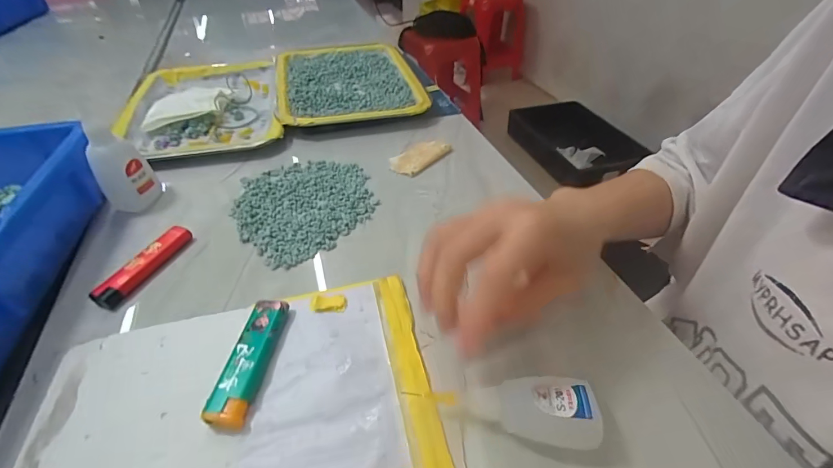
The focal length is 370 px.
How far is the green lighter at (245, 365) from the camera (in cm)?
23.0
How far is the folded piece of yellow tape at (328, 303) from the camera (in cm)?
26.2
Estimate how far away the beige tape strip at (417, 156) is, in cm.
40.8
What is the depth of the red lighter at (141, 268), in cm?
29.0
